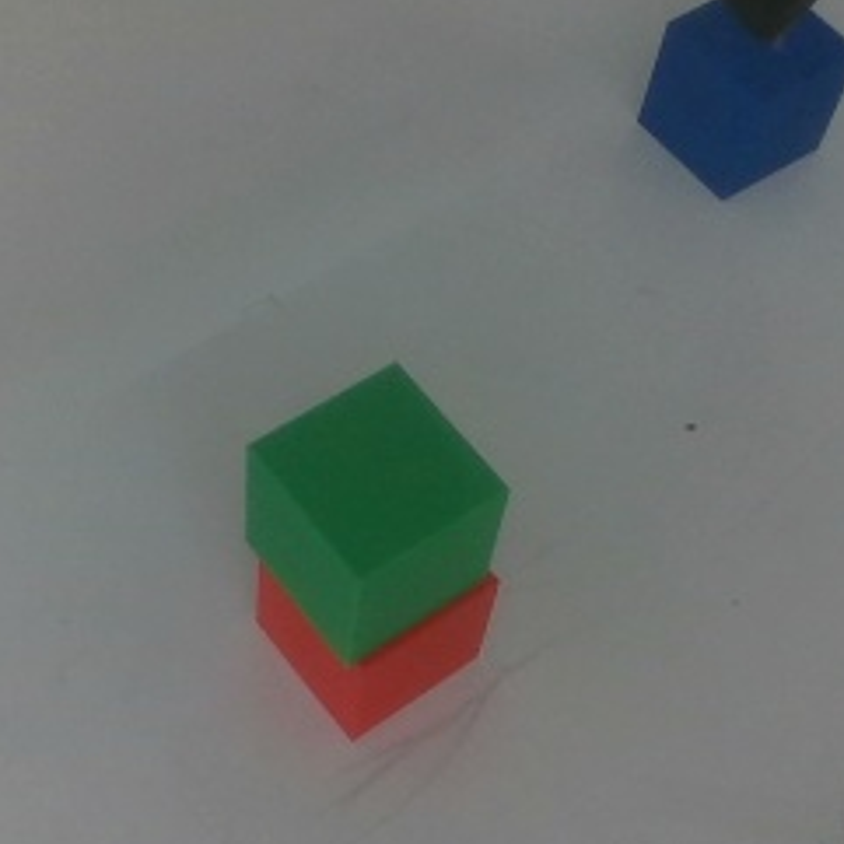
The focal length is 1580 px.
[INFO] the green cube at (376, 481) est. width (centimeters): 6.5
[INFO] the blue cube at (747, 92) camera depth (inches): 23.0
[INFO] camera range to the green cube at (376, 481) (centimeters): 40.8
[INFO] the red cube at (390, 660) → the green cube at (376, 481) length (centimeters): 6.3
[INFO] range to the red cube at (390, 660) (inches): 17.6
